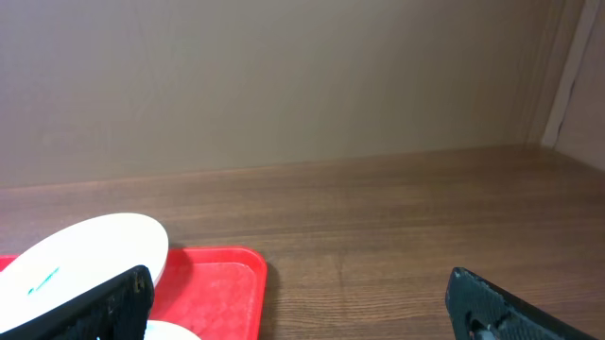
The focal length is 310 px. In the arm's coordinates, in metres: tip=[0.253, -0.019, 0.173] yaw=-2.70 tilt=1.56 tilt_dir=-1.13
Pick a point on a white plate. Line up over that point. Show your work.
White plate: pixel (114, 242)
Where the gripper would land: below the image
Gap right in the image ≈ -0.253 m
Gap up in the image ≈ 0.241 m
Image right, in the arm's axes = (cos(yaw), sin(yaw)) = (cos(-2.70), sin(-2.70)) = (-0.904, -0.427)
Image up, in the arm's axes = (-sin(yaw), cos(yaw)) = (0.427, -0.904)
Move = gap right × image right + gap up × image up = -0.253 × (-0.904, -0.427) + 0.241 × (0.427, -0.904) = (0.332, -0.110) m
Goal = tip + move = (0.253, -0.019) + (0.332, -0.110) = (0.585, -0.129) m
Length of the move = √(0.332² + (-0.110)²) = 0.350 m
Already lined up (within 0.02 m)? 0.350 ≥ 0.02, so no
